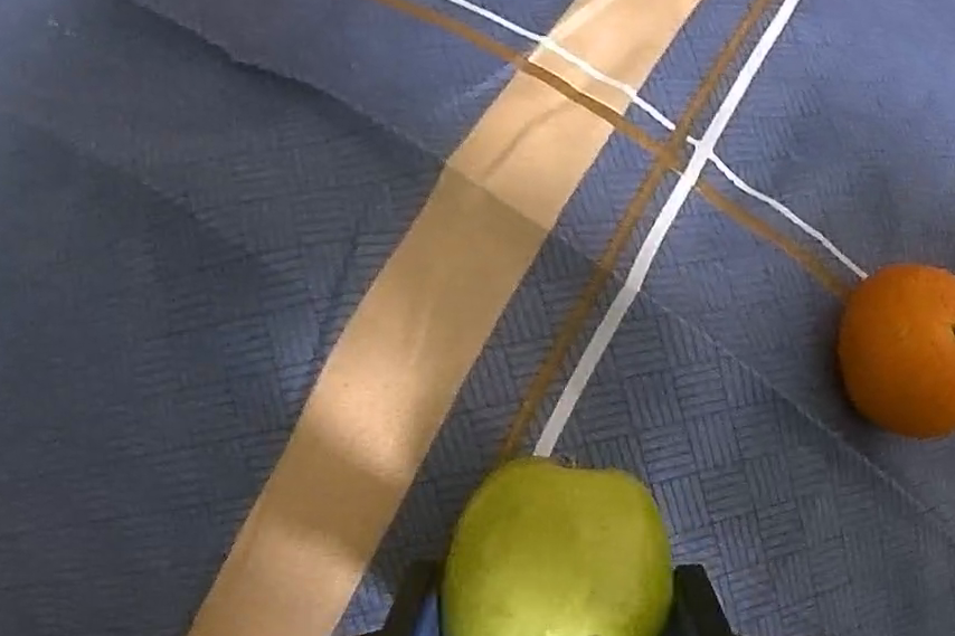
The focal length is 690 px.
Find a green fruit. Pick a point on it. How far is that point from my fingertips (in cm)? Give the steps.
Where the fingertips would meet: pixel (545, 577), depth: about 13.1 cm
Green fruit: pixel (558, 572), depth: about 10.1 cm
Forward = object depth - fingertip depth = 10.1 - 13.1 = -3.0 cm
Right of the fingertips: about 0.2 cm
Down from the fingertips: about -0.8 cm
Total distance = sqrt(forward^2 + right^2 + down^2) = sqrt((-3.0)^2 + 0.2^2 + (-0.8)^2) = 3.1 cm
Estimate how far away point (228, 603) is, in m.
0.123
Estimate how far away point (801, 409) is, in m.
0.148
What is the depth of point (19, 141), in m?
0.122
